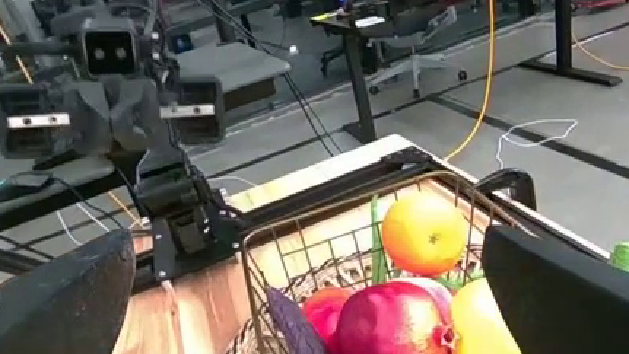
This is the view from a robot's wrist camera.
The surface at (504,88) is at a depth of 10 ft.
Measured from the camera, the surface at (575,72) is 10 ft away.
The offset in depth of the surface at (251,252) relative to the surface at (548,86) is -8 ft.
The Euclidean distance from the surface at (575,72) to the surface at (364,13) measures 5 ft.
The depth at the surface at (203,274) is 2 ft.
